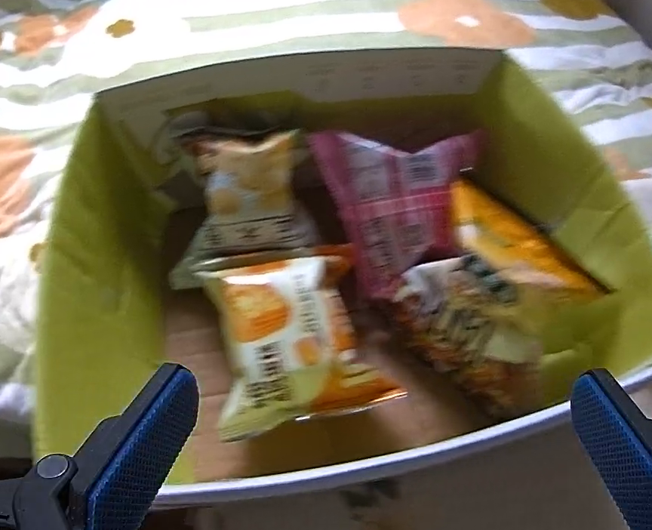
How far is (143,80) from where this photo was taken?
10.89 inches

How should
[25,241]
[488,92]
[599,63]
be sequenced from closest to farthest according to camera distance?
1. [488,92]
2. [25,241]
3. [599,63]

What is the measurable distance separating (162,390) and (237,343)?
15.0cm

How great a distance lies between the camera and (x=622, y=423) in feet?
0.26

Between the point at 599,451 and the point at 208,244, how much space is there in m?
0.26

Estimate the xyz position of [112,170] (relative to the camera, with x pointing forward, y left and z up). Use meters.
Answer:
(0.292, 0.149, 0.062)

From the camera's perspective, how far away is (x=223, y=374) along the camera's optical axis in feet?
0.96

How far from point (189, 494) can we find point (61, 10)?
1239 millimetres

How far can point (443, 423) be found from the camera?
275 mm

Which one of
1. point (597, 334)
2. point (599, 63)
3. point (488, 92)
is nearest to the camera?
point (597, 334)

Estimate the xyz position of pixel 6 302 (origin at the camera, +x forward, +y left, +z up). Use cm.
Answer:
(51.7, 43.3, -5.5)

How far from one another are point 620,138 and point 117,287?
2.490 feet

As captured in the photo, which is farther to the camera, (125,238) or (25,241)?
(25,241)

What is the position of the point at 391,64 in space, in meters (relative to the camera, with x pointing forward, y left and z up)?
(0.303, -0.043, 0.140)

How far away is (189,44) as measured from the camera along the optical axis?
31.75 inches

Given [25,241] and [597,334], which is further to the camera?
[25,241]

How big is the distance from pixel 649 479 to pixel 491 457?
22.9 centimetres

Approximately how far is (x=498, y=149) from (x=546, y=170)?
4.8 centimetres

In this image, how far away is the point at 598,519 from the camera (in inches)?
9.55

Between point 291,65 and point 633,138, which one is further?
point 633,138

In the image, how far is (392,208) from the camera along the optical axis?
291 mm

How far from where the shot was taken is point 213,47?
0.80 meters

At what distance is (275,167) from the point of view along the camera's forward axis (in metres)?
0.29
